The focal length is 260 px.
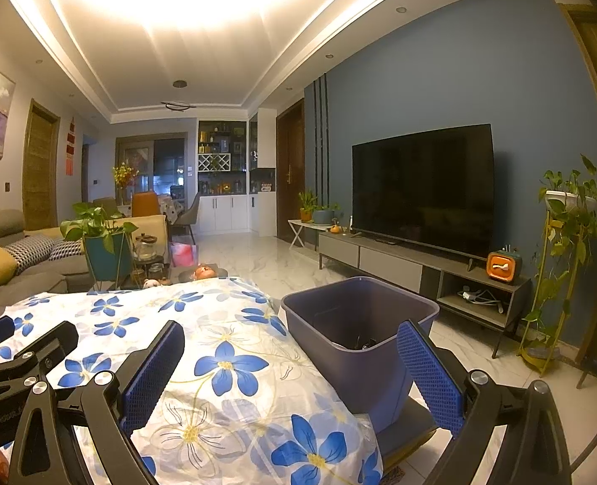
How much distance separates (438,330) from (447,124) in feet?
4.674

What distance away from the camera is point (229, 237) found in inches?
182.17

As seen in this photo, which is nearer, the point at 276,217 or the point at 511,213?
the point at 511,213

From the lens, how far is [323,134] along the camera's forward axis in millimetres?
3100

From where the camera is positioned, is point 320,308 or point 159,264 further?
point 159,264

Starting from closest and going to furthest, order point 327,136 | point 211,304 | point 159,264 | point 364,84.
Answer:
1. point 211,304
2. point 159,264
3. point 364,84
4. point 327,136

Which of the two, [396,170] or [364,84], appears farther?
[364,84]

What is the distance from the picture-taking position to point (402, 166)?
6.026 feet

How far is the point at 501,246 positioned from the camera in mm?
1283

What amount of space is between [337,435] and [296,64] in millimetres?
3482

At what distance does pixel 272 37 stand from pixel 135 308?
3.045m

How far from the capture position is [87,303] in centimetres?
45.0

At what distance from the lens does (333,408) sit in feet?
0.897

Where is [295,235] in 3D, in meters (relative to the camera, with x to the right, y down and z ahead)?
(-0.051, -0.106, 3.978)

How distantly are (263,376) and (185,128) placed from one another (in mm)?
5247

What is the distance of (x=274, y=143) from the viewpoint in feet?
14.843

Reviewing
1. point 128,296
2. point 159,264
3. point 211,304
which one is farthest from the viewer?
point 159,264

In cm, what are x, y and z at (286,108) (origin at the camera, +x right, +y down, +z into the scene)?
(-19.6, -232.3, 408.5)

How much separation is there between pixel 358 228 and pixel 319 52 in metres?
2.005

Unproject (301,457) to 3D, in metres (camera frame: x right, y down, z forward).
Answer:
(0.005, 0.221, 0.199)

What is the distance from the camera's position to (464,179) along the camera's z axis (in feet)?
4.459

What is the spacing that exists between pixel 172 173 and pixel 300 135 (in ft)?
8.513

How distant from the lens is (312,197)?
3.218m
